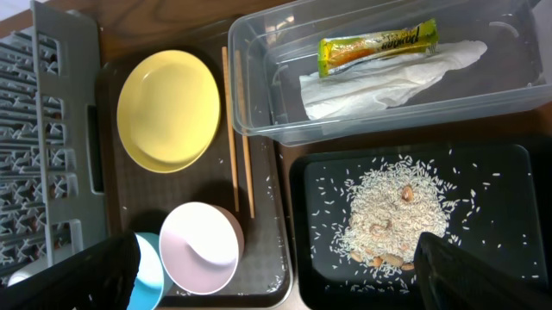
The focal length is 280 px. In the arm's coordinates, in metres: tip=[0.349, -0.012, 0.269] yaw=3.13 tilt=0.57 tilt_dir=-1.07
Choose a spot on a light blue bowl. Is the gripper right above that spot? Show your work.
Light blue bowl: pixel (152, 282)
Where the gripper would land: (340, 193)
Offset right in the picture: about -0.288 m
Offset up in the picture: about -0.148 m
Picture right, in the arm's axes = (cos(yaw), sin(yaw)) = (cos(3.13), sin(3.13)) = (-1.000, 0.012)
Picture up, in the arm's axes = (-sin(yaw), cos(yaw)) = (-0.012, -1.000)
Move = offset right * picture right + offset up * picture up = -0.288 * (-1.000, 0.012) + (-0.148) * (-0.012, -1.000) = (0.290, 0.145) m
New position = tip + move = (0.349, -0.012) + (0.290, 0.145) = (0.639, 0.133) m
Distance to move = sqrt(0.290^2 + 0.145^2) = 0.324 m
Lined up (within 0.02 m)? 0.324 >= 0.02, so no
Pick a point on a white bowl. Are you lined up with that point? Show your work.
White bowl: pixel (202, 233)
Where the gripper would land: (340, 193)
Offset right in the picture: about -0.184 m
Offset up in the picture: about -0.059 m
Picture right, in the arm's axes = (cos(yaw), sin(yaw)) = (cos(3.13), sin(3.13)) = (-1.000, 0.012)
Picture up, in the arm's axes = (-sin(yaw), cos(yaw)) = (-0.012, -1.000)
Move = offset right * picture right + offset up * picture up = -0.184 * (-1.000, 0.012) + (-0.059) * (-0.012, -1.000) = (0.185, 0.057) m
New position = tip + move = (0.349, -0.012) + (0.185, 0.057) = (0.534, 0.045) m
Distance to move = sqrt(0.185^2 + 0.057^2) = 0.194 m
Lined up (within 0.02 m)? 0.194 >= 0.02, so no
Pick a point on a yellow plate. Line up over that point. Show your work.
Yellow plate: pixel (169, 102)
Where the gripper would land: (340, 193)
Offset right in the picture: about -0.260 m
Offset up in the picture: about 0.136 m
Picture right, in the arm's axes = (cos(yaw), sin(yaw)) = (cos(3.13), sin(3.13)) = (-1.000, 0.012)
Picture up, in the arm's axes = (-sin(yaw), cos(yaw)) = (-0.012, -1.000)
Move = offset right * picture right + offset up * picture up = -0.260 * (-1.000, 0.012) + 0.136 * (-0.012, -1.000) = (0.258, -0.139) m
New position = tip + move = (0.349, -0.012) + (0.258, -0.139) = (0.607, -0.151) m
Distance to move = sqrt(0.258^2 + (-0.139)^2) = 0.293 m
Lined up before the move (within 0.02 m)? 0.293 >= 0.02, so no
